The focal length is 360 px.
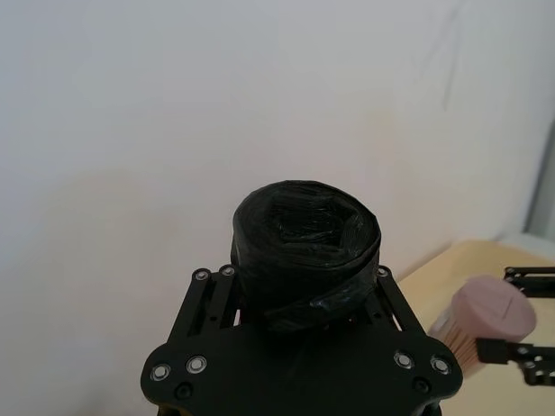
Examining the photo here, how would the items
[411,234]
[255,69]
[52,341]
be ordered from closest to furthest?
[52,341] < [255,69] < [411,234]

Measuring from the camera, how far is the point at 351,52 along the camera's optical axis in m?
0.33

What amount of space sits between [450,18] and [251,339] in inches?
17.80

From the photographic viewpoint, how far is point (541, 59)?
645 mm

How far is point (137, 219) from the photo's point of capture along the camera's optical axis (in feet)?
0.80

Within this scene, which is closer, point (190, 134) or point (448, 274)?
point (190, 134)

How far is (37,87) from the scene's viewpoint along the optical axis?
0.19m

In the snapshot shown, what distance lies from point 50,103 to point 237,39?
13.0cm

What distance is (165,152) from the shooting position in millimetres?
246

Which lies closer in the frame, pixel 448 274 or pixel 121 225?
pixel 121 225

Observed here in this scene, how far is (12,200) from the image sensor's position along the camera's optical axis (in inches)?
7.60

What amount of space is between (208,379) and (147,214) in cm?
16.7

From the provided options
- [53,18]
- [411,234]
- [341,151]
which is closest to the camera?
[53,18]

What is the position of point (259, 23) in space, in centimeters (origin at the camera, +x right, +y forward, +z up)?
(-1.3, 26.2, 13.6)

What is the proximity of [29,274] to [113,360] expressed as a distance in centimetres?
9.3

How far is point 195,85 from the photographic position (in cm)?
24.6

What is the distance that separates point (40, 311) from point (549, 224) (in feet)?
3.42

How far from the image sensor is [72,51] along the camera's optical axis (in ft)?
0.64

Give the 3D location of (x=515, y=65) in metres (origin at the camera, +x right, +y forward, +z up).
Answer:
(0.398, 0.587, 0.238)

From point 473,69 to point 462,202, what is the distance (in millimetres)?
231

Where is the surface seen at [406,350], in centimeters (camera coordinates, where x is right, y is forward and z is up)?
(4.0, 10.7, -4.4)

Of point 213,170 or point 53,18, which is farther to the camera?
point 213,170

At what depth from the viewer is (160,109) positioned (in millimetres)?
235
